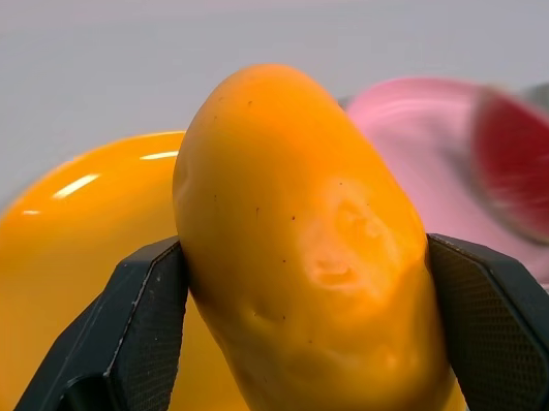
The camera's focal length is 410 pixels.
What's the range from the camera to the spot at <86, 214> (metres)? Its depth is about 0.22 m.
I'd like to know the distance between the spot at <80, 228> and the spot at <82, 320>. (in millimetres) Approximately 167 mm.
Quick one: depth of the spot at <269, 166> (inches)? The spot at <269, 166> sits about 3 in away.
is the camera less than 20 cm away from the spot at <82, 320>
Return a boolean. true
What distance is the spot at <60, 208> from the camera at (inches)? Maybe 9 in.
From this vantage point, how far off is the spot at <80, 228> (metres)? The spot at <80, 228> sits about 0.22 m away.
